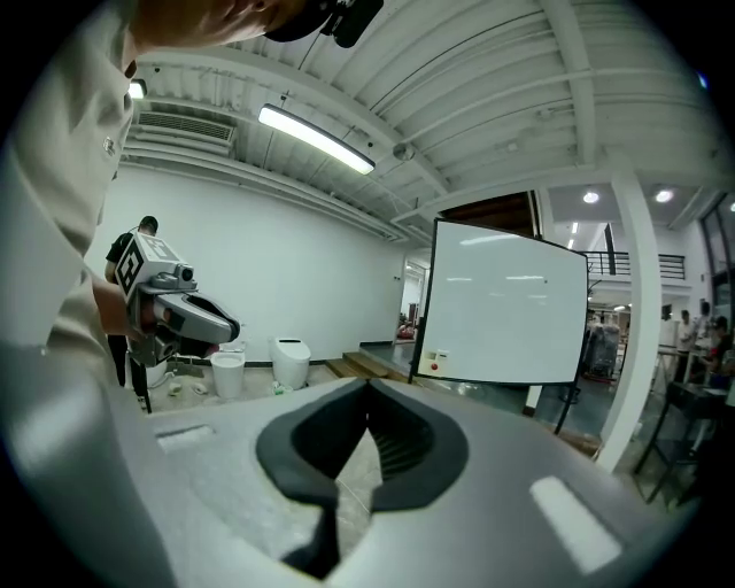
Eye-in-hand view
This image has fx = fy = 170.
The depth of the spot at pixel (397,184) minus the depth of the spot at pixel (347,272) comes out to -81 centimetres.
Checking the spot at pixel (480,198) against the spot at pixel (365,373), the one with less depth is the spot at pixel (480,198).
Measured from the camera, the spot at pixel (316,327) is 274 centimetres away.
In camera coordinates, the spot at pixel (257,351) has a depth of 219 centimetres.
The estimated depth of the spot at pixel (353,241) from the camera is 310 centimetres.
